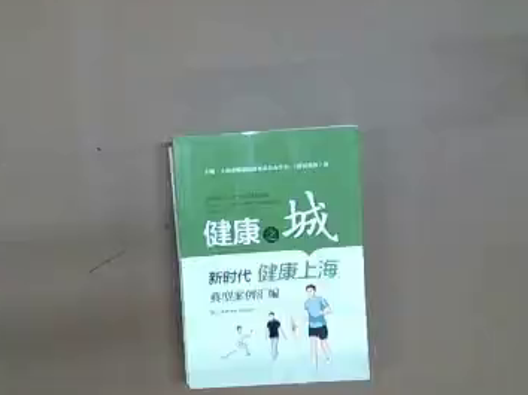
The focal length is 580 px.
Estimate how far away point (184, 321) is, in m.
0.546
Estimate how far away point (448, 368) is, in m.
0.594
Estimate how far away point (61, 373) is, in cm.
58.6
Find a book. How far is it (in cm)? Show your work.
Pixel: (267, 203)
Endpoints: (264, 132), (278, 384)
Apparent span = √((278 - 264)² + (384 - 132)²) = 252 px
Real span ≈ 23.9 cm
Depth = focal length × real span / apparent span = 580 × 23.9 / 252 = 55.0 cm
